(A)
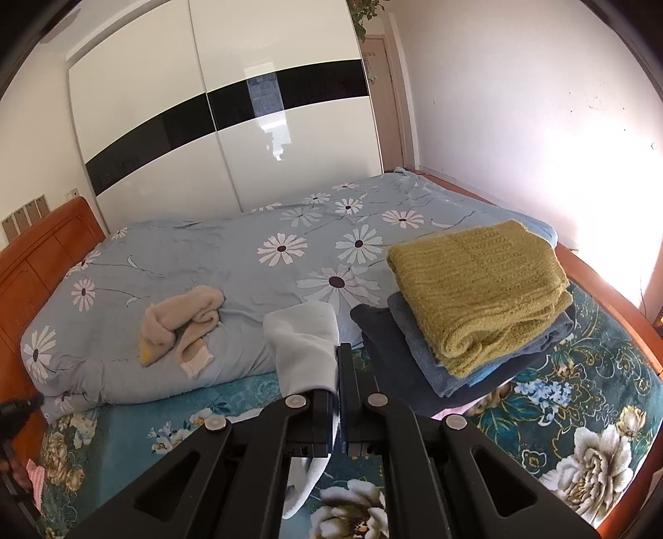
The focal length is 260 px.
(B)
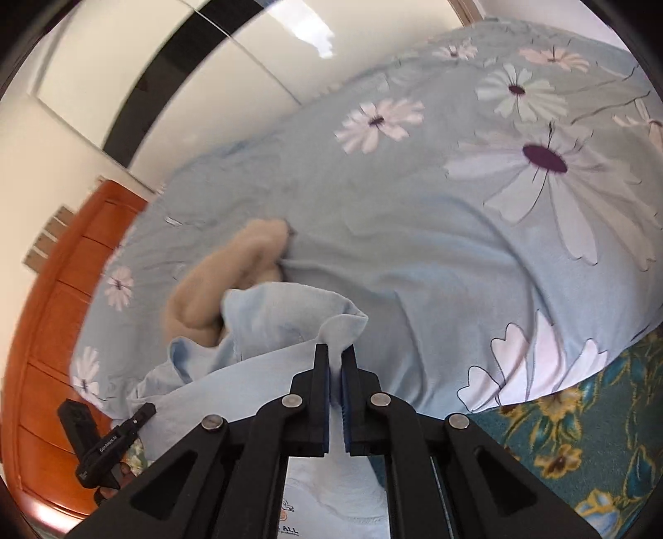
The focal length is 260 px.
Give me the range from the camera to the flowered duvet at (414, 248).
I'd estimate 20.6 centimetres.
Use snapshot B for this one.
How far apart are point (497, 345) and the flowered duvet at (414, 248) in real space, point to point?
approx 10.5 centimetres
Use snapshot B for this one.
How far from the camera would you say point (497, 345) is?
Somewhere near 14.3 centimetres.
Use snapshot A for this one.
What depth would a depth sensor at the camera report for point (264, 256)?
I'd say 87.6 centimetres.
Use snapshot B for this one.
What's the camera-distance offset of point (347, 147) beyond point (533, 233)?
Looks like 29.2 centimetres.
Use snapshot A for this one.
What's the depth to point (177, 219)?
I'd estimate 132.6 centimetres.
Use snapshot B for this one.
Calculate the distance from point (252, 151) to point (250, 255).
Best guess: 75.4 centimetres.
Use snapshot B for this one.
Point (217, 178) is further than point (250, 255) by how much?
56.2 centimetres behind.
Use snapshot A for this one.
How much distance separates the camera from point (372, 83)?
Roughly 236.2 centimetres.
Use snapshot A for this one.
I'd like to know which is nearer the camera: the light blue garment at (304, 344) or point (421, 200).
The light blue garment at (304, 344), I think.
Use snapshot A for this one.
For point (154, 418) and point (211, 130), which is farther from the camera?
That would be point (211, 130).
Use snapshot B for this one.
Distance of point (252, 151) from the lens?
That's 86.1 centimetres.
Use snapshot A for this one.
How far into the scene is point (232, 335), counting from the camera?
It's 55.8 centimetres away.
